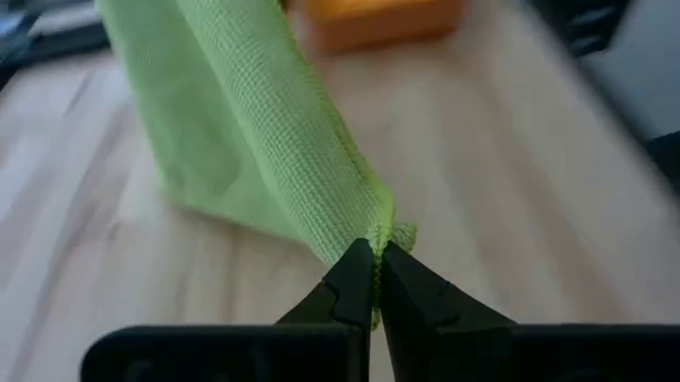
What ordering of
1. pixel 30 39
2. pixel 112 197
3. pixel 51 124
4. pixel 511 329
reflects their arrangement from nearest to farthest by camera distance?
pixel 511 329
pixel 112 197
pixel 51 124
pixel 30 39

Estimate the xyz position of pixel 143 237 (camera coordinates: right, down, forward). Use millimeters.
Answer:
(-176, 38, 302)

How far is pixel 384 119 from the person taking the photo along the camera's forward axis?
331mm

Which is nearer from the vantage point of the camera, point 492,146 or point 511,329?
point 511,329

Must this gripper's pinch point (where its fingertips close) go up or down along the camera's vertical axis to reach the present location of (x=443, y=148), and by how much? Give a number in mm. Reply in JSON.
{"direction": "up", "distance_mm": 59}

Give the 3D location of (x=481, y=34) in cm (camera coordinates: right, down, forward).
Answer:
(15.3, -17.6, 37.6)

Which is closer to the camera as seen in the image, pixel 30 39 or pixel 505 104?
pixel 505 104

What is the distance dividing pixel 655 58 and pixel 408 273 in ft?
1.244

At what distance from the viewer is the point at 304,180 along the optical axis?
4.99 inches

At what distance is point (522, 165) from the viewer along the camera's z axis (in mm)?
274

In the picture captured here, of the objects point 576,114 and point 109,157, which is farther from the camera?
point 109,157

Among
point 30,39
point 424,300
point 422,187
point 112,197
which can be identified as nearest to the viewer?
point 424,300

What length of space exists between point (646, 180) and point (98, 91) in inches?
23.55

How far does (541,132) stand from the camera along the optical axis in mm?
288

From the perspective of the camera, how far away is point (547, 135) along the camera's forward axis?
0.937ft

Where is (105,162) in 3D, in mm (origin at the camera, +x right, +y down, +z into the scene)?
(-257, -34, 370)

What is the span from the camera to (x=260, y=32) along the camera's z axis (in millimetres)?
132

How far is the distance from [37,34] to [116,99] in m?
0.277

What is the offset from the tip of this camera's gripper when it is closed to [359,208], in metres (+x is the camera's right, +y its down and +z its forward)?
(-0.004, -0.014, 0.017)

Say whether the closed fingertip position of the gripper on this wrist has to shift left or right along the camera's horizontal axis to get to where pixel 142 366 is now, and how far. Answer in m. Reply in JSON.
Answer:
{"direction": "left", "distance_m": 0.031}

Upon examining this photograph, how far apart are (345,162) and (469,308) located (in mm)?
77

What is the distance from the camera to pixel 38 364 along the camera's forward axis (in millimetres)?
251

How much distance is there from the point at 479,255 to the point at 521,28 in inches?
10.88

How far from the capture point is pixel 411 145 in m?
0.307

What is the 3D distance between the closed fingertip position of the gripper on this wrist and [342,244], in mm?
20

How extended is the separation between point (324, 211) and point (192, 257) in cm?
20.0

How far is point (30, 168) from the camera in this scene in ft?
1.272
